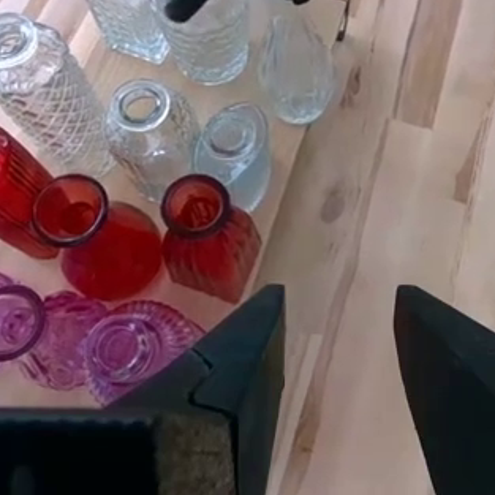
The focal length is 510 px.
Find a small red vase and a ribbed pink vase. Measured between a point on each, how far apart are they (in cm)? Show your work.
Small red vase: pixel (113, 253), depth ≈ 31.9 cm
Ribbed pink vase: pixel (141, 339), depth ≈ 24.1 cm
Offset in the image plane ≈ 5.5 cm
Depth offset = 31.9 - 24.1 = 7.8 cm
Total distance = sqrt(offset in the image plane^2 + depth offset^2) = sqrt(5.5^2 + 7.8^2) = 9.5 cm
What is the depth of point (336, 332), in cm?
40.6
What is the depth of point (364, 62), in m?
0.495
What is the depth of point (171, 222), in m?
0.274
